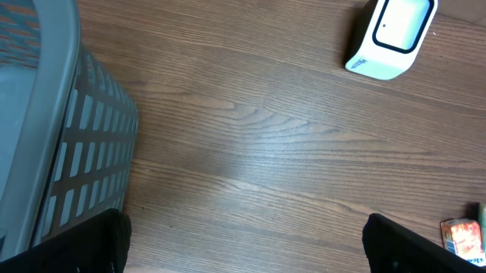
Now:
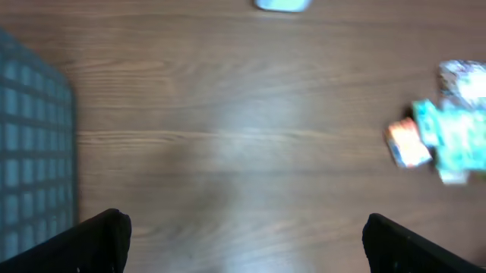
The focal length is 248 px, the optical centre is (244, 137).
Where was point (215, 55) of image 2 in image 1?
[287, 107]
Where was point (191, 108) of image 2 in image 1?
[251, 158]
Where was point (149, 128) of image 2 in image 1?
[204, 170]
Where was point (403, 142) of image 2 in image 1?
[462, 243]
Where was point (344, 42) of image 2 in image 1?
[421, 120]
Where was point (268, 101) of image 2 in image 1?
[330, 167]
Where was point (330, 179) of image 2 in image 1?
hidden
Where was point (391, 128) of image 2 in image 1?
[451, 225]
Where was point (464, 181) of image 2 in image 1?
out of view
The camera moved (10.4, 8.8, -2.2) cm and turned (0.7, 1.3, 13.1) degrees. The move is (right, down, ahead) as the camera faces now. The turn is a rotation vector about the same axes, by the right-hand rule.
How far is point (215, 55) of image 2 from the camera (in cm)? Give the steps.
In image 1: (287, 107)
Lens distortion: small
With the camera's turn undone = (287, 107) rotated by (-0.7, -1.3, -13.1) degrees = (274, 102)
Shift in x = 274 - 215 = 59 px
Pixels from centre = 274 - 244 = 30 px
Depth = (focal length * move right - pixels from centre * move ahead) / shift = (248 * 10.4 - 30 * (-2.2)) / 59 = (2579.2 - (-66)) / 59 = 2645.2 / 59 = 44.8 cm
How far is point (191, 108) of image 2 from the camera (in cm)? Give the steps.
In image 1: (251, 158)
Lens distortion: small
With the camera's turn undone = (251, 158) rotated by (-0.7, -1.3, -13.1) degrees = (250, 160)
Shift in x = 250 - 191 = 59 px
Pixels from centre = 250 - 244 = 6 px
Depth = (focal length * move right - pixels from centre * move ahead) / shift = (248 * 10.4 - 6 * (-2.2)) / 59 = (2579.2 - (-13.2)) / 59 = 2592.4 / 59 = 43.9 cm
